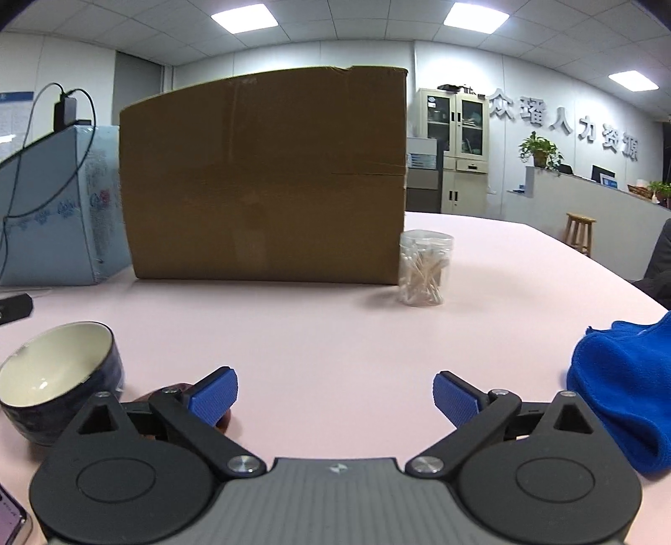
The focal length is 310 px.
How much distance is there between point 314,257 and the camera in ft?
1.29

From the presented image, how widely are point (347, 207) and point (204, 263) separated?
212 mm

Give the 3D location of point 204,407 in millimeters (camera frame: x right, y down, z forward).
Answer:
(-46, 38, 98)

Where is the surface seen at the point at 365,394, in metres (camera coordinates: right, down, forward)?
(0.021, 0.069, 0.218)

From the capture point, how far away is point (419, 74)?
3021 millimetres

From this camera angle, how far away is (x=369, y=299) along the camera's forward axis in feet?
1.19

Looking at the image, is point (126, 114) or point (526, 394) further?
point (126, 114)

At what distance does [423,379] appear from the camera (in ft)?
0.76

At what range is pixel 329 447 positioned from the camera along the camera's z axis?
0.17 m

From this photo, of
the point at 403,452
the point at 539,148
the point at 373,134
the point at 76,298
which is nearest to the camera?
the point at 403,452

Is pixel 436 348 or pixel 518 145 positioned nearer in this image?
pixel 436 348

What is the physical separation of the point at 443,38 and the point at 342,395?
13.901ft

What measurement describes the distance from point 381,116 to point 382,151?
0.140ft

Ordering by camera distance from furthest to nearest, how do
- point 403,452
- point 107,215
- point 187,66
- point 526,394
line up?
point 187,66 → point 107,215 → point 526,394 → point 403,452

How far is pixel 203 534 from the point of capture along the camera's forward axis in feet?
0.12

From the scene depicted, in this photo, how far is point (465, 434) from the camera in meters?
0.07

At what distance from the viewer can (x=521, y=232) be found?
74.7 cm

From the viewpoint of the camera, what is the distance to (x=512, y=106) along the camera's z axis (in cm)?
297.0

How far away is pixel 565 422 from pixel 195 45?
4418mm

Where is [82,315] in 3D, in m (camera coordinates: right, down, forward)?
(-0.341, 0.022, 0.318)

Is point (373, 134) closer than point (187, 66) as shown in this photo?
Yes

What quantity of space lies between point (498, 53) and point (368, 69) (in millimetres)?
4296

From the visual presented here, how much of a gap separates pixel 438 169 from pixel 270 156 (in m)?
3.14
